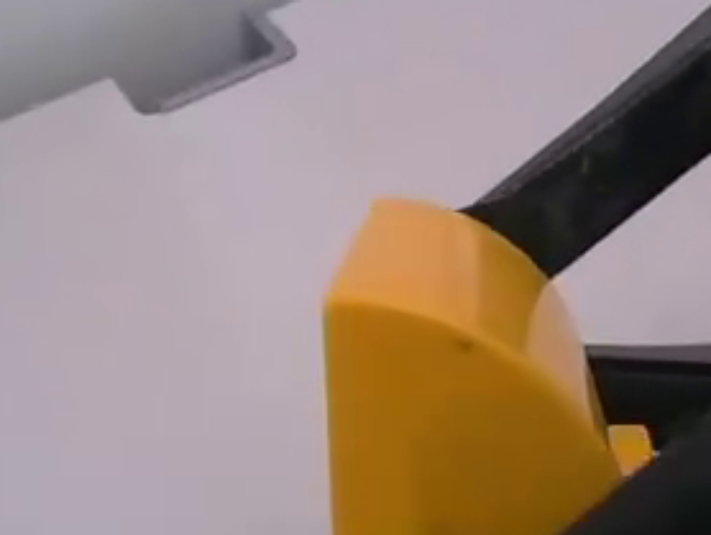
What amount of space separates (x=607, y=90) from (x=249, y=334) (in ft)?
0.55

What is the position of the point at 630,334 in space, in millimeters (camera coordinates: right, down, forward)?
(87, 21, 309)

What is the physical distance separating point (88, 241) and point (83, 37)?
10.2 cm

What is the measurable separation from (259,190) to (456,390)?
0.994ft

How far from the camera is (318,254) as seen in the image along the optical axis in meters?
0.34

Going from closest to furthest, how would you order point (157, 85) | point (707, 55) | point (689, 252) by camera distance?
point (707, 55), point (689, 252), point (157, 85)

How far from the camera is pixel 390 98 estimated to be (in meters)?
0.39

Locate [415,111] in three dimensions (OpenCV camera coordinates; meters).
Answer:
(0.023, -0.059, 0.380)

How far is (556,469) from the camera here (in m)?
0.06

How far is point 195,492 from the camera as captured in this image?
291 millimetres

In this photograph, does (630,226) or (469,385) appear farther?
(630,226)

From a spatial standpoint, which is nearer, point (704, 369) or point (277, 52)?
point (704, 369)

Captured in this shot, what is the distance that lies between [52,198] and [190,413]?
0.11 meters

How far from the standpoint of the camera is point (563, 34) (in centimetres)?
40.1

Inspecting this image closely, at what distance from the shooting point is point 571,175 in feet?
0.31

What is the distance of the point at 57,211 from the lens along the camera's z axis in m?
0.36

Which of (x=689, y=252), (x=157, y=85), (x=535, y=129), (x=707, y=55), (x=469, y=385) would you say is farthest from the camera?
(x=157, y=85)

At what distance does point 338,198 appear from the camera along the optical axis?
0.35m

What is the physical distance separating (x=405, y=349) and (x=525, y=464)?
1.1 cm

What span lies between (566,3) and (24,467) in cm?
27.1

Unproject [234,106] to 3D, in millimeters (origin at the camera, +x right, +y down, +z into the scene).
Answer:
(-45, -61, 390)

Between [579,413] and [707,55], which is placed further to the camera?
[707,55]

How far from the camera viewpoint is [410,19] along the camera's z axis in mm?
414
